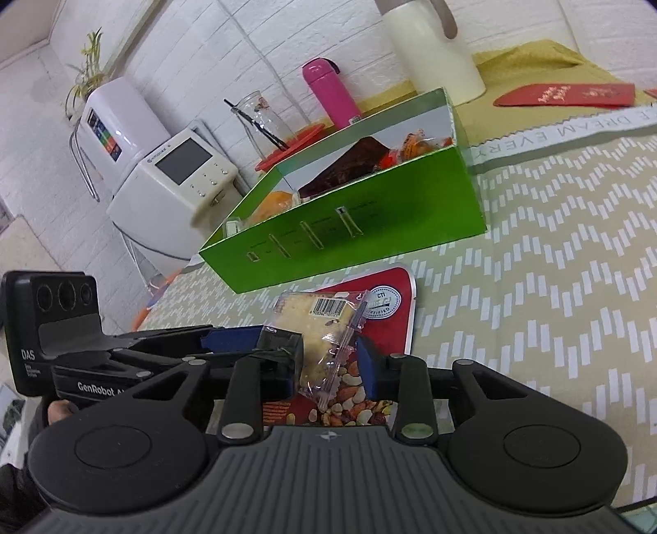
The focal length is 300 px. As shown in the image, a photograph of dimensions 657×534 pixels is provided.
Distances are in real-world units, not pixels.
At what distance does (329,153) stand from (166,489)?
0.42 m

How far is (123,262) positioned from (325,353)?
1.16m

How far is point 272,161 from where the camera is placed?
1.933 ft

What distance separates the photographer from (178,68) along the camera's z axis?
670 mm

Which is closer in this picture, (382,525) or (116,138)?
(382,525)

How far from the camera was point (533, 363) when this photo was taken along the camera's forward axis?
11.4 centimetres

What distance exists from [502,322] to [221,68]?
0.84 metres

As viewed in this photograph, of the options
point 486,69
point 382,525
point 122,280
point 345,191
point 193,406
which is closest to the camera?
point 382,525

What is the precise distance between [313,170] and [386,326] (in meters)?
0.32

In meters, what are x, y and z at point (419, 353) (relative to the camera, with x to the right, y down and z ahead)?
(0.049, 0.047, 0.158)

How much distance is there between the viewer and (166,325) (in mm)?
419

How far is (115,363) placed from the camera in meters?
0.12

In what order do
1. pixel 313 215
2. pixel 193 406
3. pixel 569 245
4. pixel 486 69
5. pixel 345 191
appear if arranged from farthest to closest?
pixel 486 69 > pixel 313 215 > pixel 345 191 > pixel 569 245 > pixel 193 406

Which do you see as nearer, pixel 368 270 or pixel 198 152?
pixel 368 270

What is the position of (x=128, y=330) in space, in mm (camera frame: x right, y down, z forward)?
(-751, 235, 947)

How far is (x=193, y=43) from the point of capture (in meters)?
0.60

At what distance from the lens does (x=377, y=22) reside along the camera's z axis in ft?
1.56

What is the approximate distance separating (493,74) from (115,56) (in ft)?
3.49

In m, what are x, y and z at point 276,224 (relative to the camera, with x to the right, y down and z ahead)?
(-0.044, -0.035, 0.247)

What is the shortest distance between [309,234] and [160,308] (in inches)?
16.11

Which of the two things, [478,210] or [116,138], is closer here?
[478,210]

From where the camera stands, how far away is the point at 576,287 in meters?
0.12

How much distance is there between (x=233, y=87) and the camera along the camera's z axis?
68.4 centimetres
